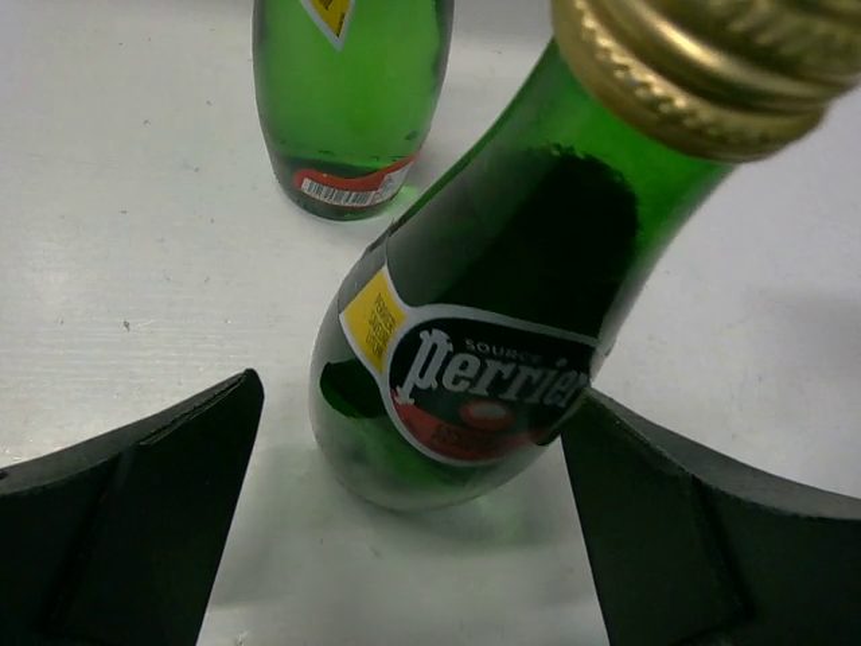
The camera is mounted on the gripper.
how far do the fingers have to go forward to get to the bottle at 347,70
8.2 centimetres
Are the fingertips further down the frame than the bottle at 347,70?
yes
